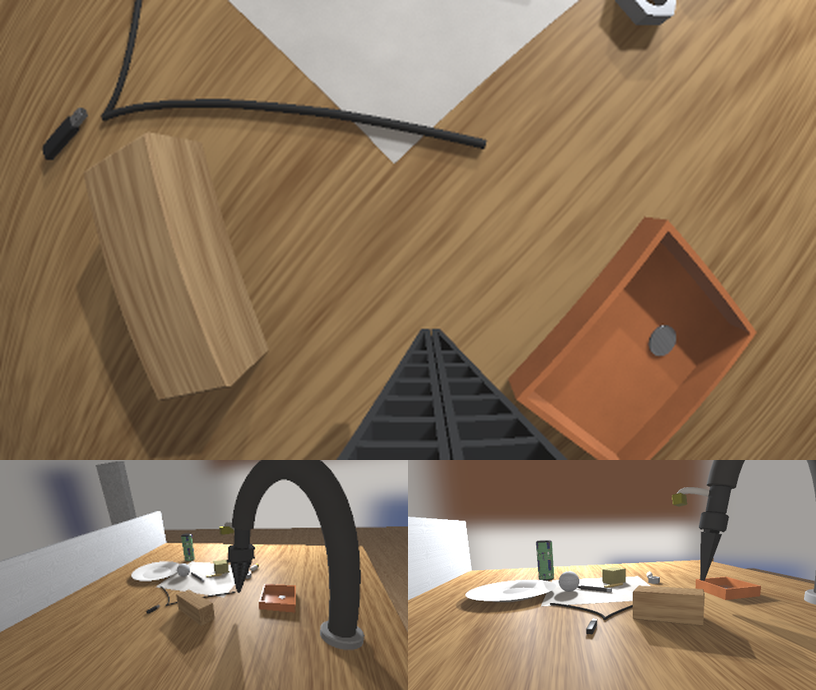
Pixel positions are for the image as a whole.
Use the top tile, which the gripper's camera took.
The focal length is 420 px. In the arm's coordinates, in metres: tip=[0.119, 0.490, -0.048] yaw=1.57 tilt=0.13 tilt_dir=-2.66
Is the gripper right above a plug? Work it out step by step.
Plug: at (63, 133)
Where the gripper would land: (431, 306)
Error right in the picture ≈ -0.255 m
Error up in the picture ≈ 0.110 m
Picture right, in the arm's axes = (cos(yaw), sin(yaw)) = (cos(1.57), sin(1.57)) = (0.001, 1.000)
Picture up, in the arm's axes = (-sin(yaw), cos(yaw)) = (-1.000, 0.001)
Move = error right · picture right + error up · picture up = -0.255 · (0.001, 1.000) + 0.110 · (-1.000, 0.001) = (-0.110, -0.255) m
New position = tip + move = (0.119, 0.490) + (-0.110, -0.255) = (0.009, 0.235) m
Length of the move = √((-0.110)² + (-0.255)²) = 0.278 m
Lined up (within 0.02 m)? 0.278 ≥ 0.02, so no
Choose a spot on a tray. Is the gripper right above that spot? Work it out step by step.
Tray: at (621, 359)
Where the gripper would land: (431, 306)
Error right in the picture ≈ 0.114 m
Error up in the picture ≈ -0.033 m
Picture right, in the arm's axes = (cos(yaw), sin(yaw)) = (cos(1.57), sin(1.57)) = (0.001, 1.000)
Picture up, in the arm's axes = (-sin(yaw), cos(yaw)) = (-1.000, 0.001)
Move = error right · picture right + error up · picture up = 0.114 · (0.001, 1.000) + (-0.033) · (-1.000, 0.001) = (0.033, 0.114) m
New position = tip + move = (0.119, 0.490) + (0.033, 0.114) = (0.152, 0.604) m
Length of the move = √(0.033² + 0.114²) = 0.119 m
Lined up (within 0.02 m)? 0.119 ≥ 0.02, so no
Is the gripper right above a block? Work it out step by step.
Block: at (173, 267)
Where the gripper would land: (431, 306)
Error right in the picture ≈ -0.119 m
Error up in the picture ≈ 0.028 m
Picture right, in the arm's axes = (cos(yaw), sin(yaw)) = (cos(1.57), sin(1.57)) = (0.001, 1.000)
Picture up, in the arm's axes = (-sin(yaw), cos(yaw)) = (-1.000, 0.001)
Move = error right · picture right + error up · picture up = -0.119 · (0.001, 1.000) + 0.028 · (-1.000, 0.001) = (-0.028, -0.119) m
New position = tip + move = (0.119, 0.490) + (-0.028, -0.119) = (0.091, 0.371) m
Length of the move = √((-0.028)² + (-0.119)²) = 0.122 m
Lined up (within 0.02 m)? 0.122 ≥ 0.02, so no
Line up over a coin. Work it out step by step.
Coin: at (662, 340)
Where the gripper would land: (431, 306)
Error right in the picture ≈ 0.140 m
Error up in the picture ≈ -0.021 m
Picture right, in the arm's axes = (cos(yaw), sin(yaw)) = (cos(1.57), sin(1.57)) = (0.001, 1.000)
Picture up, in the arm's axes = (-sin(yaw), cos(yaw)) = (-1.000, 0.001)
Move = error right · picture right + error up · picture up = 0.140 · (0.001, 1.000) + (-0.021) · (-1.000, 0.001) = (0.021, 0.140) m
New position = tip + move = (0.119, 0.490) + (0.021, 0.140) = (0.140, 0.630) m
Length of the move = √(0.021² + 0.140²) = 0.142 m
Lined up before the move (within 0.02 m)? 0.142 ≥ 0.02, so no
